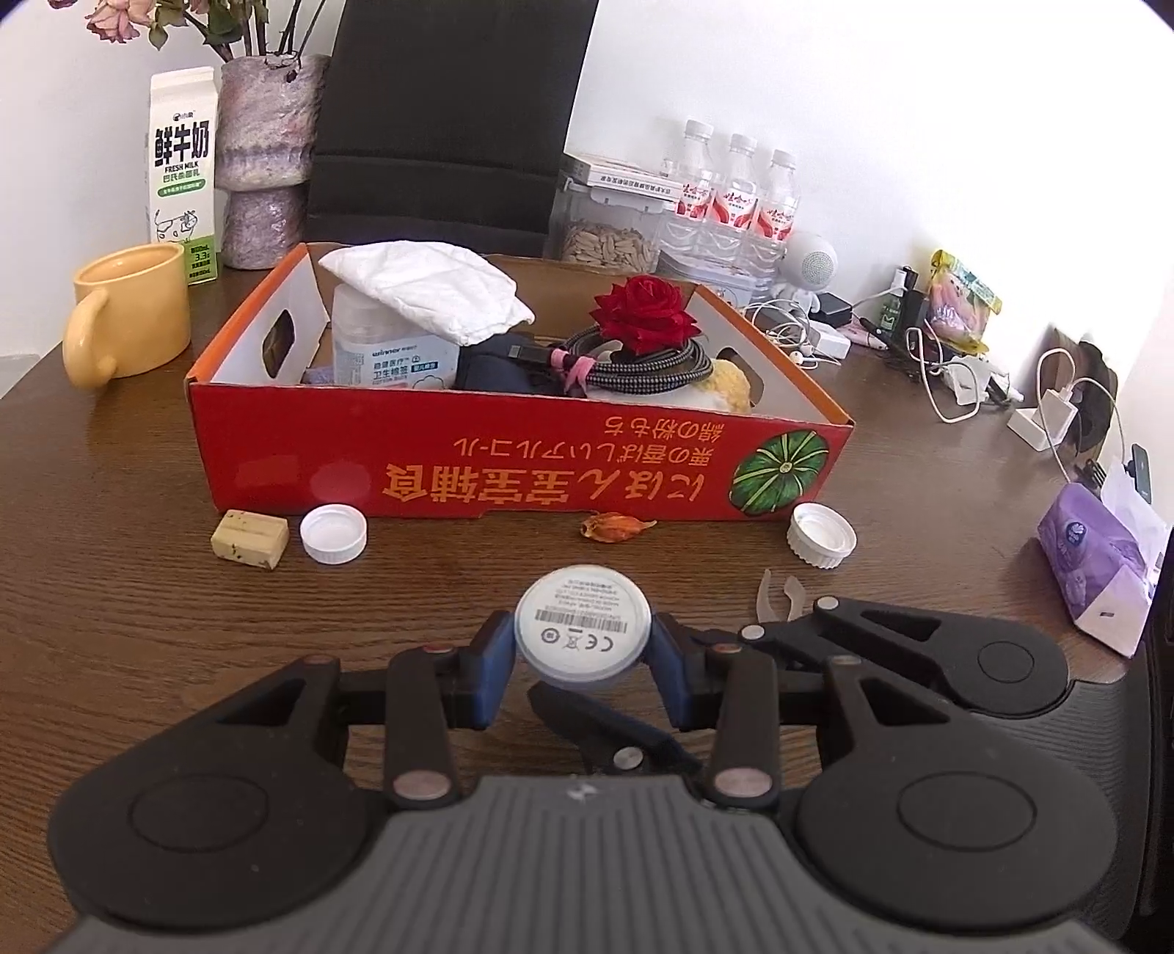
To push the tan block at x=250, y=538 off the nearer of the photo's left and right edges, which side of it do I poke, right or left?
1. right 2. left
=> 1
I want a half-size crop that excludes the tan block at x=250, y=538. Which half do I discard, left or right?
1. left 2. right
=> 1
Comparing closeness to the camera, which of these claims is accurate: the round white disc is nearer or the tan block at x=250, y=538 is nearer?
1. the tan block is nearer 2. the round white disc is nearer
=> 2
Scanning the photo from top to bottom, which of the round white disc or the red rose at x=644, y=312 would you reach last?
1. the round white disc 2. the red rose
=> 1
